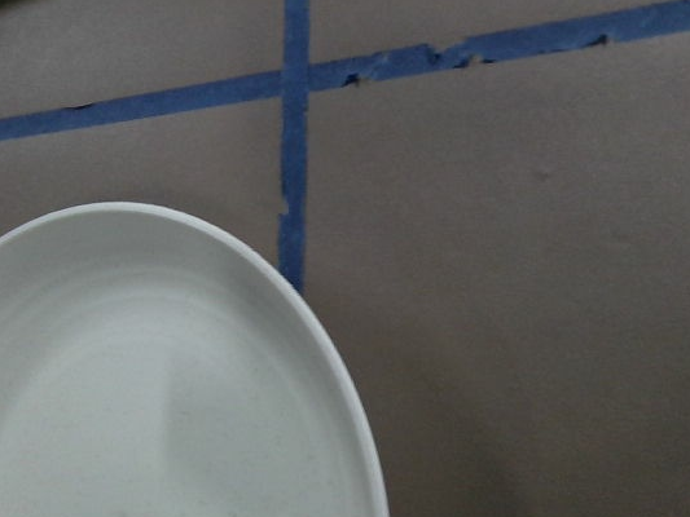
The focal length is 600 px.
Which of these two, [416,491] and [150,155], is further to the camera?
[150,155]

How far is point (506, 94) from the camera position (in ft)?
0.588

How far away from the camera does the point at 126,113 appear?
0.231m

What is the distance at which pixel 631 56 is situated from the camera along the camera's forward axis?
0.168 m

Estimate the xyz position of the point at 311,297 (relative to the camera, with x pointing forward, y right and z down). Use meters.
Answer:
(0.192, -0.011, 0.013)

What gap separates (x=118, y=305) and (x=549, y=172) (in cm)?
15.0

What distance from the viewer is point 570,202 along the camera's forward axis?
0.553ft

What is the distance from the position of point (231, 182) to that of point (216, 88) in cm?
3.7

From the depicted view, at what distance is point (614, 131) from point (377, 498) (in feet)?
0.396

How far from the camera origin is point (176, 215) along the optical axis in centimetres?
19.3

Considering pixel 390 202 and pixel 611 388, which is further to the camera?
pixel 390 202

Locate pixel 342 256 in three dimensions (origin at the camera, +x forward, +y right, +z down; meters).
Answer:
(0.191, -0.001, -0.001)

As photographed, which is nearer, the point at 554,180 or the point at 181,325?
the point at 554,180

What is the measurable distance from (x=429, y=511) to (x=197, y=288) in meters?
0.101

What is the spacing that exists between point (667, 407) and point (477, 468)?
52 mm

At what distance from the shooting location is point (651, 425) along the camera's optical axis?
0.504ft

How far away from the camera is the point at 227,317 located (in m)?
0.196

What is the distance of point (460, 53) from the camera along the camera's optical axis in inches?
7.33

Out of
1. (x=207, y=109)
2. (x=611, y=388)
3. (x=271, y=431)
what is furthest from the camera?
(x=207, y=109)

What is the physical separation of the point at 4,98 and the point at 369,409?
7.99 inches

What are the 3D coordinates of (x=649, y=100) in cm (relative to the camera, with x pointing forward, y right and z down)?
(16.5, 8.4, -4.4)

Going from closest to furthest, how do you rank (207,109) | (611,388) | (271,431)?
1. (611,388)
2. (271,431)
3. (207,109)

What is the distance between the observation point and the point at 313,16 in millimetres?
207
